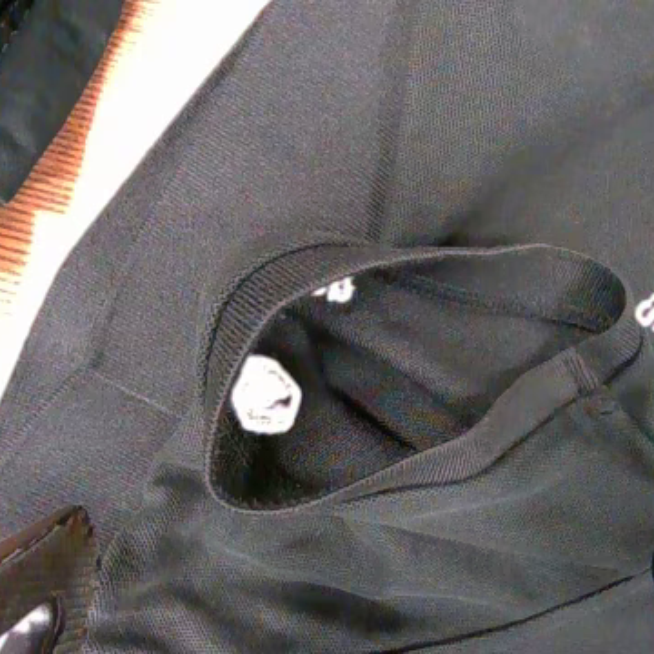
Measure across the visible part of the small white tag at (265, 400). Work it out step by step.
Actual span ≈ 1.6 cm
Edges: (255, 432), (277, 364)
Apparent span = √((277 − 255)² + (432 − 364)²) = 71 px
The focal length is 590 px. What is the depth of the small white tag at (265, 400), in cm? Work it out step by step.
Distance = focal length × actual span ÷ apparent span = 590 × 1.6 ÷ 71 = 13.3 cm
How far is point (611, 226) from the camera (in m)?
0.18
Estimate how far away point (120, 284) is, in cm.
15.2
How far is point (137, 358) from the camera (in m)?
0.15
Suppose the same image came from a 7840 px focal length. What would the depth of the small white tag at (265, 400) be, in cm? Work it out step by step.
Distance = focal length × actual span ÷ apparent span = 7840 × 1.6 ÷ 71 = 176.7 cm
